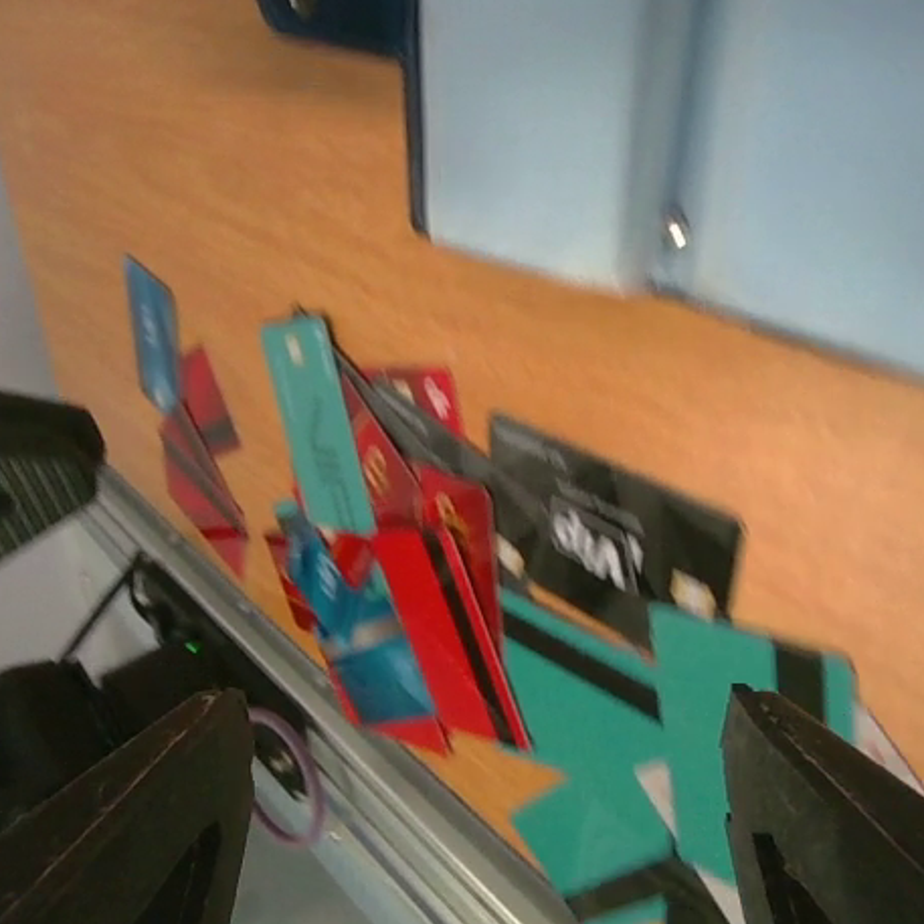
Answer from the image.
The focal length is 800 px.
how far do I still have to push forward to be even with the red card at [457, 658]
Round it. 16 cm.
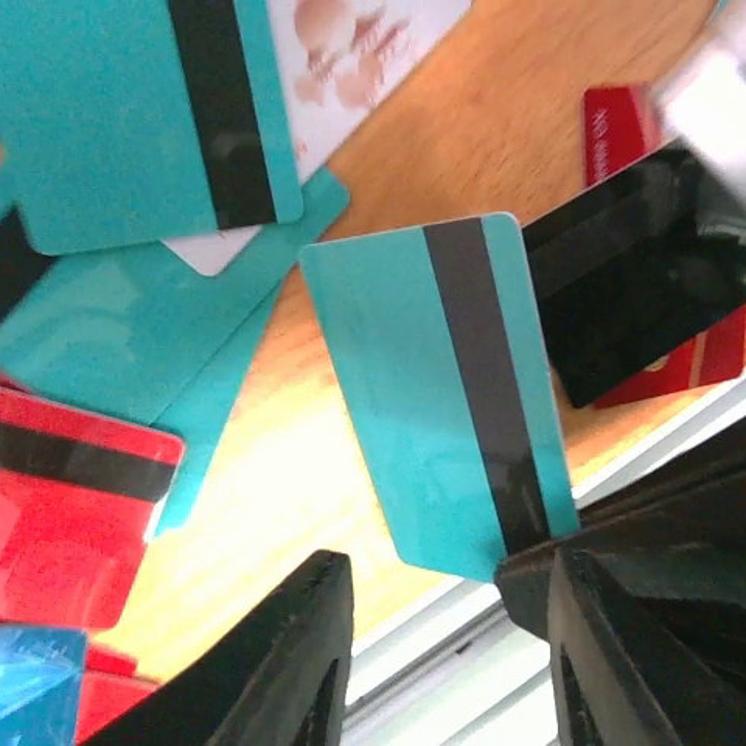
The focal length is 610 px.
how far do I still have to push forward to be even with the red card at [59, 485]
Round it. 4 cm.
